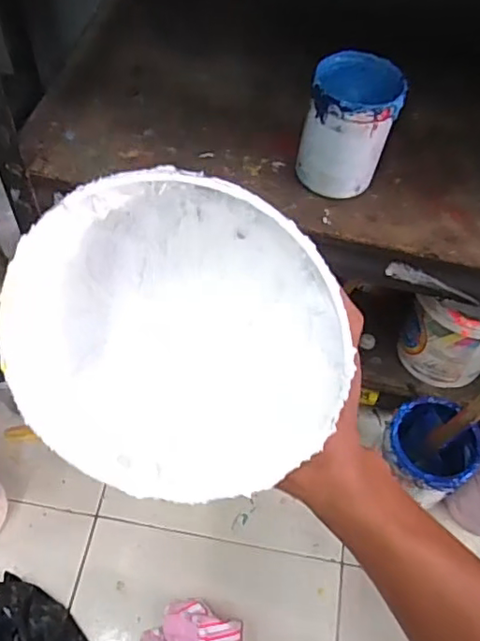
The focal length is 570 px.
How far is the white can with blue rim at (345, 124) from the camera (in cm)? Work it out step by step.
Edges: (366, 52), (336, 199)
True span ≈ 13.0 cm
Apparent span = √((366 - 336)² + (199 - 52)²) = 150 px
Distance from the camera = focal length · true span / apparent span = 570 · 13.0 / 150 = 49.4 cm
